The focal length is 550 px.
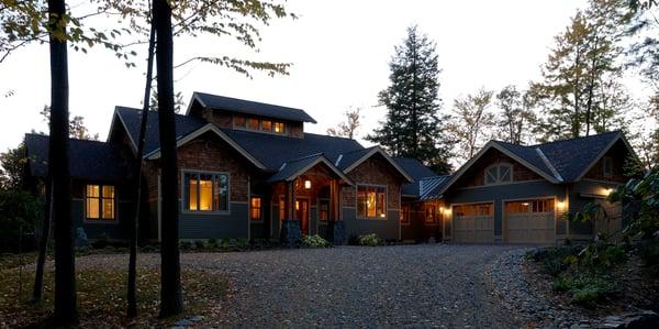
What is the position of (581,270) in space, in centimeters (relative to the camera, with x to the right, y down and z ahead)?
(563, 235, 1232)

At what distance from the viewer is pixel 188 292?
34.4 ft

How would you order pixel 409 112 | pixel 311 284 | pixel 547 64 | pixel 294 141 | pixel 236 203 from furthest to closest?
1. pixel 409 112
2. pixel 547 64
3. pixel 294 141
4. pixel 236 203
5. pixel 311 284

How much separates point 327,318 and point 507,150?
17.0 metres

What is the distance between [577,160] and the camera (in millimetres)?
22344

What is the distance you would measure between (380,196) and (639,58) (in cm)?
1232

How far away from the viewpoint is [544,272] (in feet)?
41.8

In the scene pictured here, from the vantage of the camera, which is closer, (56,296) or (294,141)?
(56,296)

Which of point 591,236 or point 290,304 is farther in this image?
point 591,236

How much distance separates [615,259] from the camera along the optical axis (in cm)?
354

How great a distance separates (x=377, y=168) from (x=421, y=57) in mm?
22293

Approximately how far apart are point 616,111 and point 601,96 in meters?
1.30

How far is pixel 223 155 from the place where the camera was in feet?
70.3

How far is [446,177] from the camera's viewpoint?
28.6 meters

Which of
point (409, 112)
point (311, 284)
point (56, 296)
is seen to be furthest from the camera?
point (409, 112)

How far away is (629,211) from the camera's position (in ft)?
13.0

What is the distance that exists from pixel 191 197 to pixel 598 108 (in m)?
23.8

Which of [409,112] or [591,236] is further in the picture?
[409,112]

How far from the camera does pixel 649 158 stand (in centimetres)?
2842

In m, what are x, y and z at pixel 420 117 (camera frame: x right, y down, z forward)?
(7.22, -3.76, 43.94)

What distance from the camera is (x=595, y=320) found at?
9.15 m

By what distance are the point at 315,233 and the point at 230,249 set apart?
6187mm

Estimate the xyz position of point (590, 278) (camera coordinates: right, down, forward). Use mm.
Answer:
(5381, 2357, 11383)
